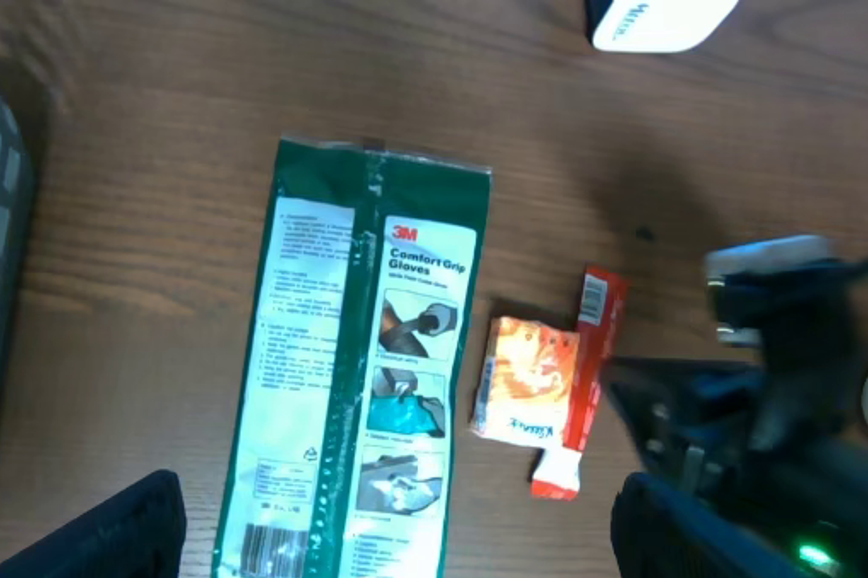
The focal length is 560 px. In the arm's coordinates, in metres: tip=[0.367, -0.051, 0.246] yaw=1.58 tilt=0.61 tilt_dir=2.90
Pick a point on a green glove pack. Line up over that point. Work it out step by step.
Green glove pack: at (331, 534)
Where the gripper would land: (322, 417)
Gap right in the image ≈ 0.007 m
Gap up in the image ≈ -0.067 m
Image right, in the arm's axes = (cos(yaw), sin(yaw)) = (cos(1.58), sin(1.58)) = (-0.009, 1.000)
Image up, in the arm's axes = (-sin(yaw), cos(yaw)) = (-1.000, -0.009)
Move = gap right × image right + gap up × image up = 0.007 × (-0.009, 1.000) + (-0.067) × (-1.000, -0.009) = (0.067, 0.008) m
Goal = tip + move = (0.367, -0.051) + (0.067, 0.008) = (0.434, -0.043) m
Length of the move = √(0.067² + 0.008²) = 0.067 m
Already lined up (within 0.02 m)? 0.067 ≥ 0.02, so no
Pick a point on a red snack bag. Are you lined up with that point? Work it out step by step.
Red snack bag: at (555, 485)
Where the gripper would land: (322, 417)
Gap right in the image ≈ 0.150 m
Gap up in the image ≈ -0.043 m
Image right, in the arm's axes = (cos(yaw), sin(yaw)) = (cos(1.58), sin(1.58)) = (-0.009, 1.000)
Image up, in the arm's axes = (-sin(yaw), cos(yaw)) = (-1.000, -0.009)
Move = gap right × image right + gap up × image up = 0.150 × (-0.009, 1.000) + (-0.043) × (-1.000, -0.009) = (0.042, 0.150) m
Goal = tip + move = (0.367, -0.051) + (0.042, 0.150) = (0.409, 0.099) m
Length of the move = √(0.042² + 0.150²) = 0.156 m
Lined up (within 0.02 m)? 0.156 ≥ 0.02, so no
